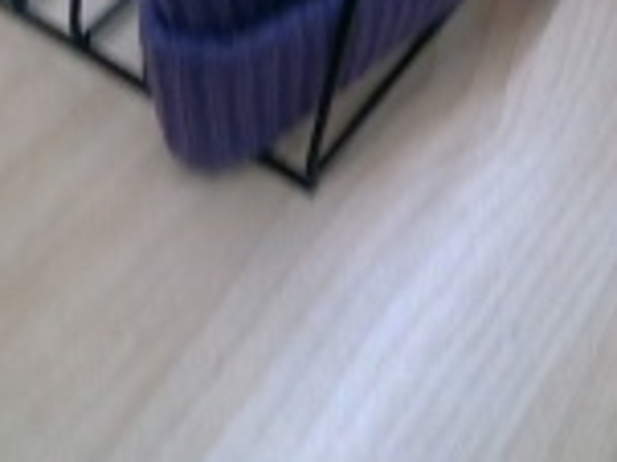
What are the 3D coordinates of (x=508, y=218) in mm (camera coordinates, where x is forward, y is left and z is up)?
(248, -55, 4)

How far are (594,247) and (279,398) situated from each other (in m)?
0.093

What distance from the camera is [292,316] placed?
0.240 metres

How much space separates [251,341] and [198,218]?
41mm

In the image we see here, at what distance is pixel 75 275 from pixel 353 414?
87mm

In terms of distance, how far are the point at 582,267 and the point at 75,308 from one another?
0.138 meters

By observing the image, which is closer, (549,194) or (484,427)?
(484,427)

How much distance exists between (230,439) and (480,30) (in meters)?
0.147

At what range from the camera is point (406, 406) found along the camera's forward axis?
0.744ft

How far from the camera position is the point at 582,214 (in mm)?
248

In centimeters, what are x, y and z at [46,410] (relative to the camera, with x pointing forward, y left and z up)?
(23.3, 6.9, -4.7)

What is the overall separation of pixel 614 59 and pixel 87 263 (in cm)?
16.8

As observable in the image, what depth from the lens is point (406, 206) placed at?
25.2 cm

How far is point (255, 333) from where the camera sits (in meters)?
0.239

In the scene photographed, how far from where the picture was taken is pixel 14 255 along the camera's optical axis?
255 millimetres

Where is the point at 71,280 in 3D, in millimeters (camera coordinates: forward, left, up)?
(250, 67, -14)

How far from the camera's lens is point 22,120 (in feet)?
0.906

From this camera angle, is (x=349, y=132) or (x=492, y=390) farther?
(x=349, y=132)

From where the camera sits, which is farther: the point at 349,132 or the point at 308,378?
the point at 349,132

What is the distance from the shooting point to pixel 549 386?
22.6 centimetres

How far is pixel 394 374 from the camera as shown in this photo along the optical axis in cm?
23.1
